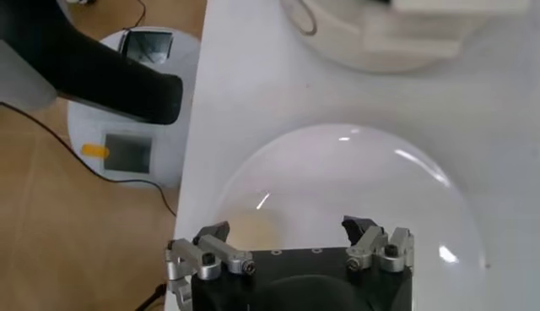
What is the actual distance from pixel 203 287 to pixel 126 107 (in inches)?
31.82

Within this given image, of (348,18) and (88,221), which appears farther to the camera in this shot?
(88,221)

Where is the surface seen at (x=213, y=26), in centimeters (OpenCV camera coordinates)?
(-8.4, -19.1, 39.5)

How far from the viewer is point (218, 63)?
38.6cm

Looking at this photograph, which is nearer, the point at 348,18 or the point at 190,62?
the point at 348,18

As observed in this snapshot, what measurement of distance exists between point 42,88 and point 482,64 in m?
0.80

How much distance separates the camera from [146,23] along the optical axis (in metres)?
1.25

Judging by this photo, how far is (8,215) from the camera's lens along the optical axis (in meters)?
1.16

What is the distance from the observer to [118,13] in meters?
1.26

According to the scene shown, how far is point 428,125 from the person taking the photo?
357 millimetres

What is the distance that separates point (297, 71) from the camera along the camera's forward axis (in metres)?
0.38

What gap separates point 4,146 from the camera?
1.22 meters

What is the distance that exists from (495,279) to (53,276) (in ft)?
4.66

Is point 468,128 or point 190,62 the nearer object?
point 468,128

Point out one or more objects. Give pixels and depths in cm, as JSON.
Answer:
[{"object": "plate", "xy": [354, 178], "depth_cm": 34.6}]

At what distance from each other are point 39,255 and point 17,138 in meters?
0.53

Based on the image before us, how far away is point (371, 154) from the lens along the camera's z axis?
0.34 m

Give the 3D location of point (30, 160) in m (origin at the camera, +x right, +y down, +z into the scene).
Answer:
(-1.048, -0.003, 1.193)
